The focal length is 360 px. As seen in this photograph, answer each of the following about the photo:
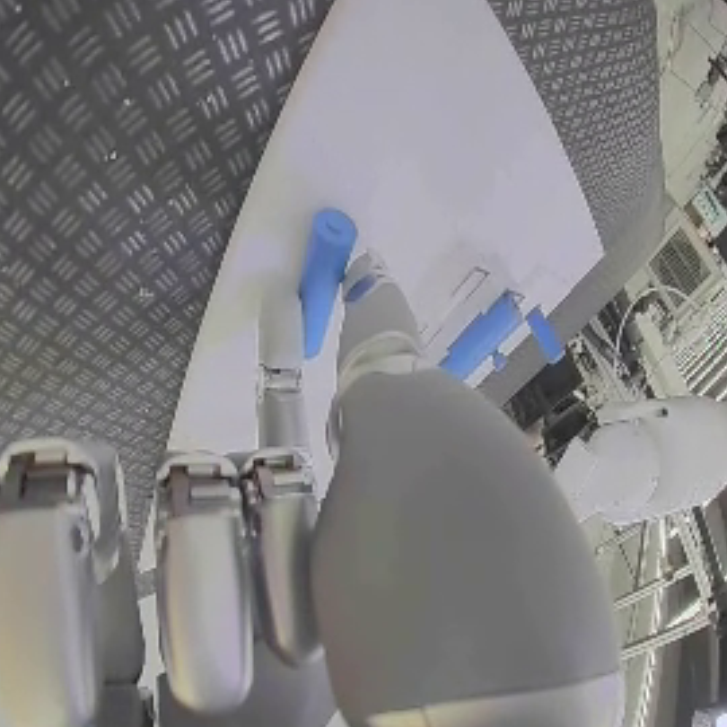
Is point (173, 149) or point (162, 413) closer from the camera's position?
point (173, 149)

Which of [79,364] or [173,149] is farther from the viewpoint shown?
[79,364]

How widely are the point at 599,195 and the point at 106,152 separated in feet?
0.991

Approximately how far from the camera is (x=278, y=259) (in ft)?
0.404

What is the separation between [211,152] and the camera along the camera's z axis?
3.39 inches

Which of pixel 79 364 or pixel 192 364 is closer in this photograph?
pixel 79 364

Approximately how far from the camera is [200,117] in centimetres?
7.8

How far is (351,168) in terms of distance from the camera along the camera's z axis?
0.368 ft

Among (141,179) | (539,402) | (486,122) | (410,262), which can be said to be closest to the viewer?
(141,179)

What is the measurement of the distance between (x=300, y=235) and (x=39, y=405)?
0.109 m

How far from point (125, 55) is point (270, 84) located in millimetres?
36

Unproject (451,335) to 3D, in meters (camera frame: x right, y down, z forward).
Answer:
(0.054, -0.014, 0.222)

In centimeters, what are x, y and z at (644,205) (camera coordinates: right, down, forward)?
(31.8, -15.0, 33.2)

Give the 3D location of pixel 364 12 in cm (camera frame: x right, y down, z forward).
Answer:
(0.1, -7.2, 7.8)

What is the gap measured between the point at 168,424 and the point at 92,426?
3.8 cm

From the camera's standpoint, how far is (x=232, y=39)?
2.71 inches

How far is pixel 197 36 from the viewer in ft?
0.210

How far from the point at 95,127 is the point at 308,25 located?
5.4 centimetres

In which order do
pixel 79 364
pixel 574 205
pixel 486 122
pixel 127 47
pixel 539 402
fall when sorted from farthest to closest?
pixel 539 402 > pixel 574 205 > pixel 486 122 > pixel 79 364 > pixel 127 47

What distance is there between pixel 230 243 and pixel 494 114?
105 mm

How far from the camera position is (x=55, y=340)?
0.296ft

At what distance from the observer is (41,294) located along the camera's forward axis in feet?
0.257

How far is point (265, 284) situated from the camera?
0.128 meters
